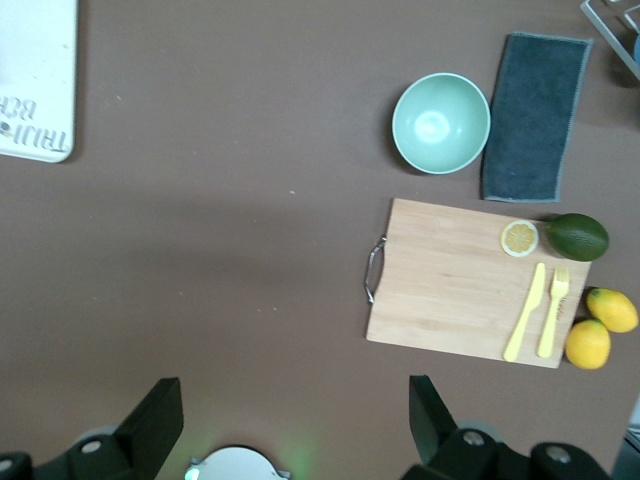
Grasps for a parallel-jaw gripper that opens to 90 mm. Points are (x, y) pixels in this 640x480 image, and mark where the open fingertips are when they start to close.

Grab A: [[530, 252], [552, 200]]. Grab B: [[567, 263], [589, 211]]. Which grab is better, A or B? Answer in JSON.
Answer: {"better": "B", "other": "slips"}

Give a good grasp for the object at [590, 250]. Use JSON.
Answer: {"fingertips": [[559, 263], [582, 207]]}

